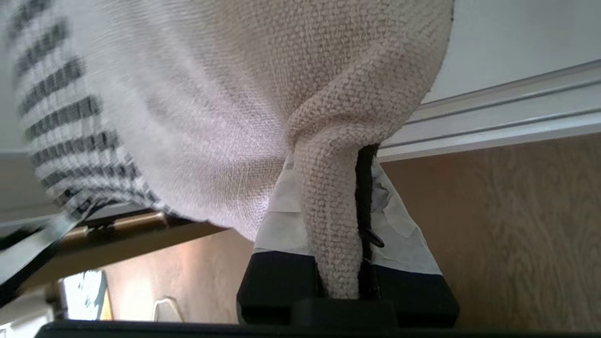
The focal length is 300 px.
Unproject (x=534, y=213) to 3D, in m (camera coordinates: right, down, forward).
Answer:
(0.405, 0.077, 0.522)

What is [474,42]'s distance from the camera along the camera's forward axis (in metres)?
0.514

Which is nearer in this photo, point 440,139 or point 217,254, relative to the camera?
point 440,139

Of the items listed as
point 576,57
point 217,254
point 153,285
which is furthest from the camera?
point 153,285

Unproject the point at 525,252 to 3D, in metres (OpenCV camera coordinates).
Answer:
(0.399, 0.149, 0.534)

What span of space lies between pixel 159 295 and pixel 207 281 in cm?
66.0

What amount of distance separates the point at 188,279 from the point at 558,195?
61.16 inches

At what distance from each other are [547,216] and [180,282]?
1654 millimetres

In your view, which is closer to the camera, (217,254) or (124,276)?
(217,254)

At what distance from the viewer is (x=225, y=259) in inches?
50.69

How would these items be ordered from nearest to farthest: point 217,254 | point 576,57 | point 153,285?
point 576,57 < point 217,254 < point 153,285

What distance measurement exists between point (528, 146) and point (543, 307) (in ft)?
0.940

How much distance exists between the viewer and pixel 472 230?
0.588 m

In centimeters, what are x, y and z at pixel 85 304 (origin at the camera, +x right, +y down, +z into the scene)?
(-221.7, 138.2, 304.5)

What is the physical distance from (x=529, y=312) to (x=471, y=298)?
0.310 feet

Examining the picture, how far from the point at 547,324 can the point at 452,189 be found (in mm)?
280

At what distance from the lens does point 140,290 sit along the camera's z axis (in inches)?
81.65

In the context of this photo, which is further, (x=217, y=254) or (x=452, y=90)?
(x=217, y=254)

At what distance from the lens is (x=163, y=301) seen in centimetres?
181.6

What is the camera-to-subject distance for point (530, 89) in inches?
18.69

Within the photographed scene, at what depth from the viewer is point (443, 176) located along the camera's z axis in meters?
0.635

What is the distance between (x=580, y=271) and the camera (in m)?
0.488

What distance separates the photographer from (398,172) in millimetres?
696
